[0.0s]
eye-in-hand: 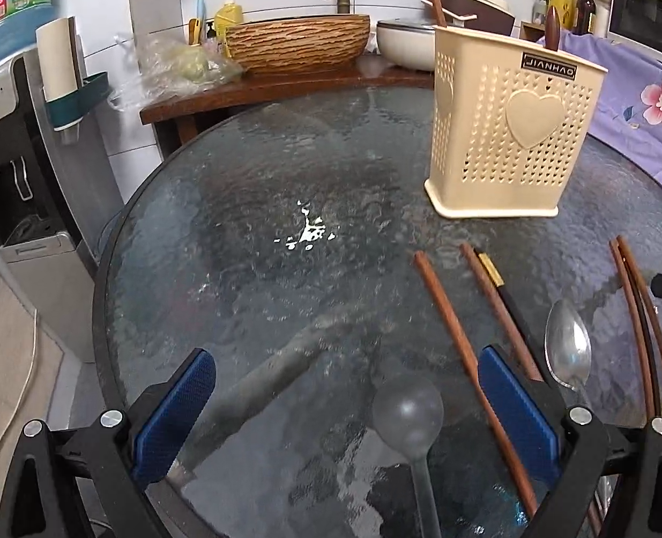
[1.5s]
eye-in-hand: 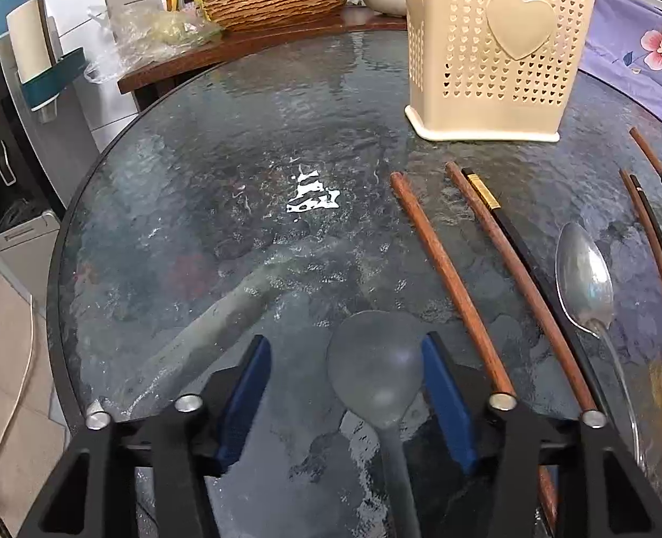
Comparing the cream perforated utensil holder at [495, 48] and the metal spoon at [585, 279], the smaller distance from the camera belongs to the metal spoon.
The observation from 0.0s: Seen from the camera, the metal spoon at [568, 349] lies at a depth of 15.3cm.
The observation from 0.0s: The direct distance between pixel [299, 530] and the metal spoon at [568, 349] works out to 17.6cm.
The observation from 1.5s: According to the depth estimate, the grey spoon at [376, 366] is 12.5cm from the camera.
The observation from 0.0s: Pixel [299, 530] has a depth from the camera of 11.6cm.
